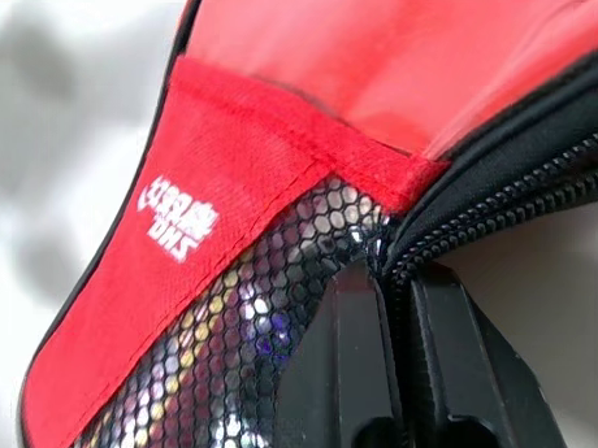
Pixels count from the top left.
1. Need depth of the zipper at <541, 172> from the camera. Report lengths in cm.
7.0 cm.
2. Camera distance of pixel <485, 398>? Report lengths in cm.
6.0 cm.
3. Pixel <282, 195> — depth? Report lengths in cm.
10.9 cm.
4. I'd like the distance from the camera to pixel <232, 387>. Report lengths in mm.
106 mm.
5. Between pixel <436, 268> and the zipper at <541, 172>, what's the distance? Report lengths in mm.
23 mm.
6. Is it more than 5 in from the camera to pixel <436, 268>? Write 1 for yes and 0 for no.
0
